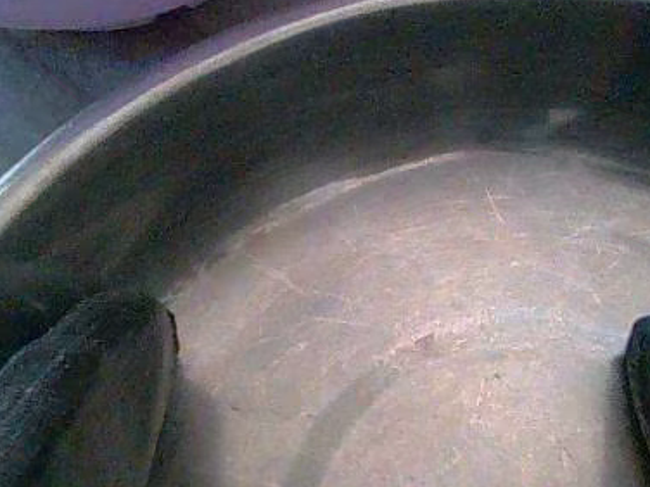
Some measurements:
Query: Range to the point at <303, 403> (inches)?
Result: 3.9 in
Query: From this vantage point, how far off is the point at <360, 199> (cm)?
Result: 11.4 cm
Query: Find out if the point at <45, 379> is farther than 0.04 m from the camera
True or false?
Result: true
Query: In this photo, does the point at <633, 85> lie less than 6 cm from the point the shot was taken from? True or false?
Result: false
